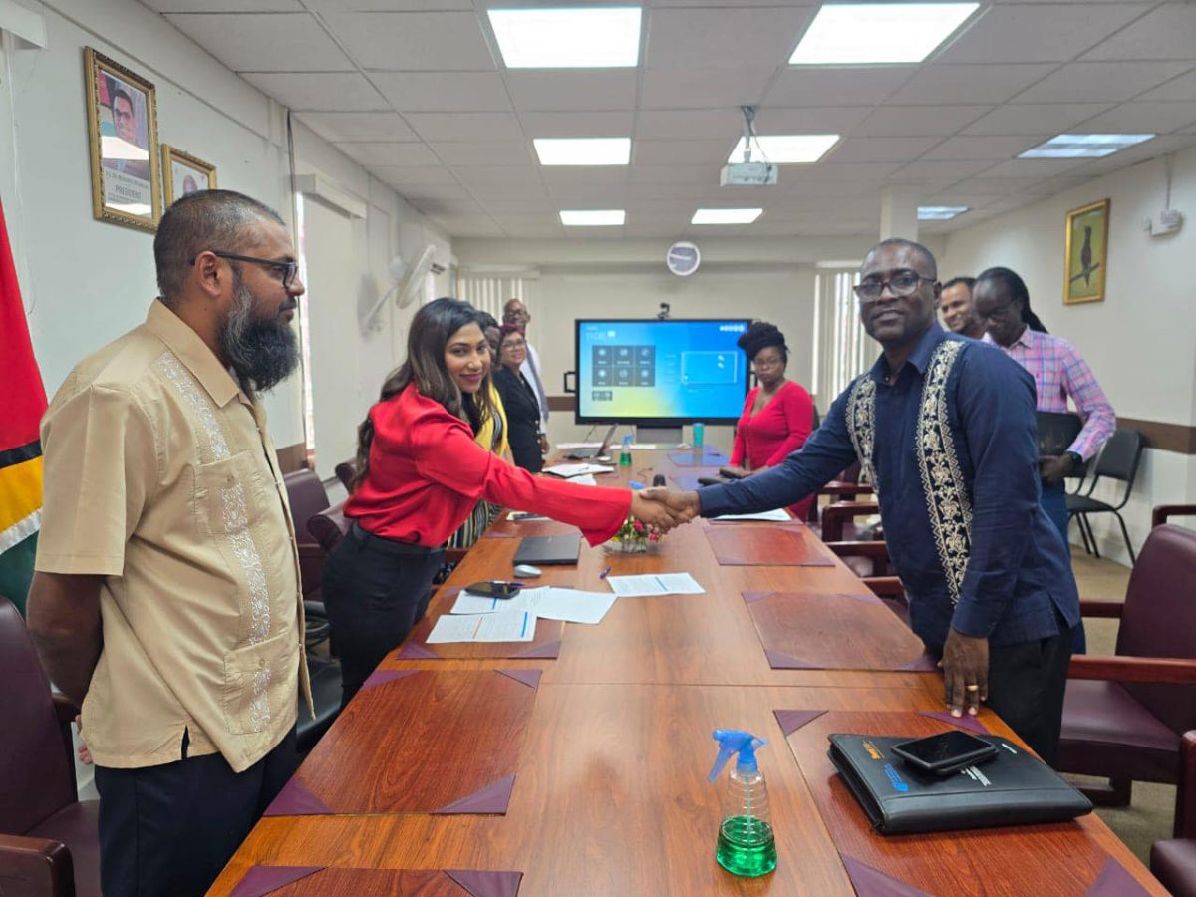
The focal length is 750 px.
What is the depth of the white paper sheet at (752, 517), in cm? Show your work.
Opposite edges: (710, 520), (795, 520)
Physical span: about 35.1 cm
Span in the image = 795 - 710 = 85 px
Depth = focal length * physical span / span in the image = 750 * 35.1 / 85 = 309.7 cm
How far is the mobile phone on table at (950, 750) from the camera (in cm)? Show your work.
Opposite edges: (905, 764), (991, 743)
Physical span: about 13.6 cm
Span in the image = sqrt((991 - 905)^2 + (764 - 743)^2) = 89 px
Depth = focal length * physical span / span in the image = 750 * 13.6 / 89 = 114.6 cm
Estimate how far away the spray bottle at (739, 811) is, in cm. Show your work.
Opposite edges: (736, 729), (748, 877)
Physical span: about 19.9 cm
Span in the image = sqrt((748 - 736)^2 + (877 - 729)^2) = 148 px
Depth = focal length * physical span / span in the image = 750 * 19.9 / 148 = 100.8 cm
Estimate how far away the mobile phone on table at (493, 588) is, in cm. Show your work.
Opposite edges: (465, 587), (520, 591)
Physical span: about 15.1 cm
Span in the image = sqrt((520 - 465)^2 + (591 - 587)^2) = 55 px
Depth = focal length * physical span / span in the image = 750 * 15.1 / 55 = 205.9 cm
